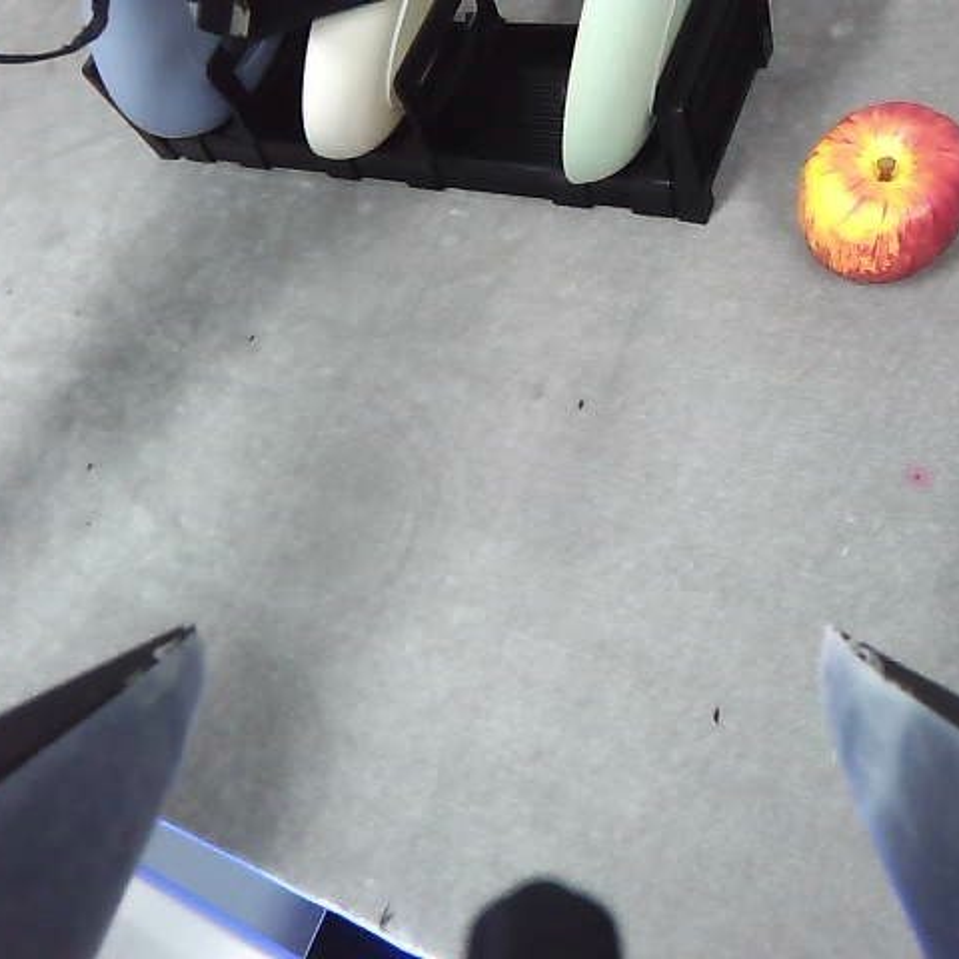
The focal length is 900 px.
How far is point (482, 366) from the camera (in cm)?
47.7
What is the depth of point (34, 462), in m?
0.551
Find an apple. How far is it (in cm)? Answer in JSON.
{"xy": [884, 190], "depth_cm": 37.5}
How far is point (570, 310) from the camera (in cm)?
47.5
